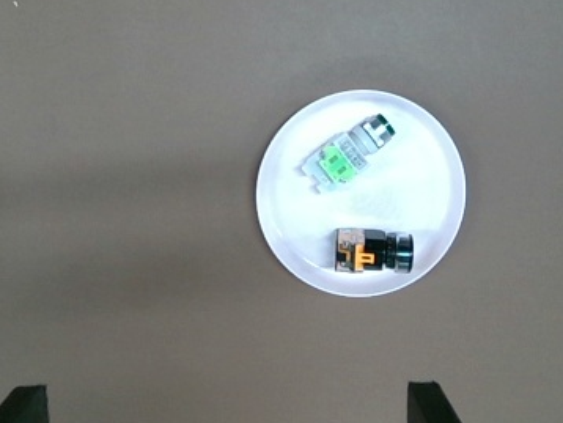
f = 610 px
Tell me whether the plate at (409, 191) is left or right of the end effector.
Right.
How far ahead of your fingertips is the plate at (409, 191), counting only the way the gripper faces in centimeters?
38.3 centimetres.
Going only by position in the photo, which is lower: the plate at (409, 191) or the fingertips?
The fingertips.
